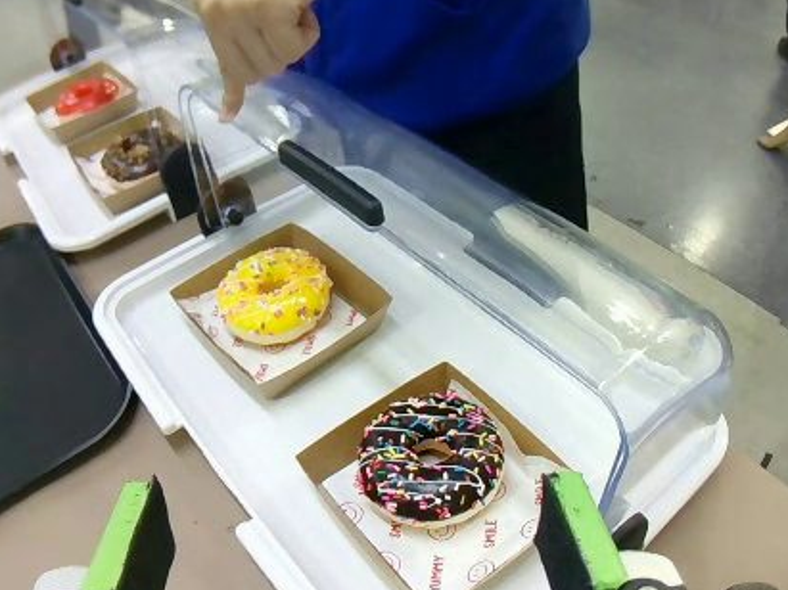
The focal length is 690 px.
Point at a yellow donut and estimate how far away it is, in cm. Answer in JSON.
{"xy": [275, 292], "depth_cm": 54.8}
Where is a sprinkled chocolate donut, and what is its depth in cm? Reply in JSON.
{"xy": [417, 493], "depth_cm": 40.8}
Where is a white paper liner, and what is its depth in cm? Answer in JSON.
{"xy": [441, 564], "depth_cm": 40.5}
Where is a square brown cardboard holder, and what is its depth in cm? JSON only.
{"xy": [355, 288], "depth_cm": 56.6}
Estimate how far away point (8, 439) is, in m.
0.494
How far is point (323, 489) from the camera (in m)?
0.445
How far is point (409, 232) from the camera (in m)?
0.367
